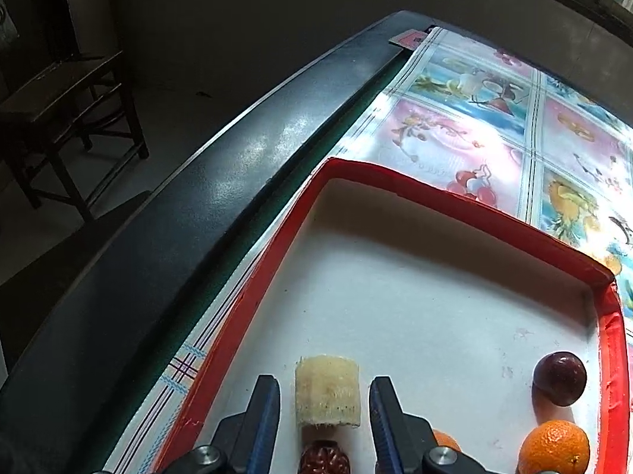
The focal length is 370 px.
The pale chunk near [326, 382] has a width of 25 mm.
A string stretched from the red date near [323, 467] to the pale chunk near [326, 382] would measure 33 mm.
